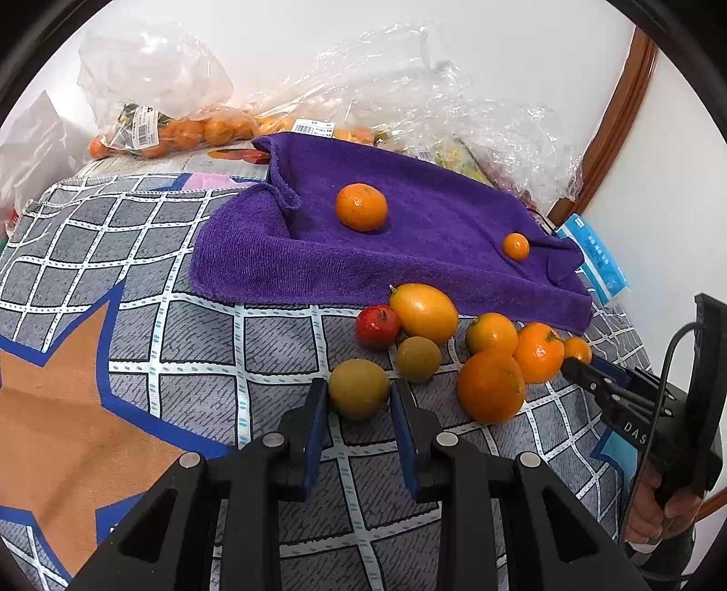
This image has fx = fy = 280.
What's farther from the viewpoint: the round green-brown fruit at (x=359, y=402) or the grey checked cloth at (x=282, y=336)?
grey checked cloth

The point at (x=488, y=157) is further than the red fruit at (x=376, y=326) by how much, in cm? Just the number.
19.8

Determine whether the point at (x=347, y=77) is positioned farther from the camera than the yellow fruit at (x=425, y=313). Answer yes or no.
yes

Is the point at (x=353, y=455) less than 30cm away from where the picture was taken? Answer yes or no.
yes

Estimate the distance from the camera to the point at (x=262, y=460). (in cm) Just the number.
6.5

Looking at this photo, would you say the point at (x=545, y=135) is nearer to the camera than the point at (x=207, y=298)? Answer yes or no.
no

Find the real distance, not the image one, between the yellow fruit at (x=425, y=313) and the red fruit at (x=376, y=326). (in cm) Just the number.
2.8

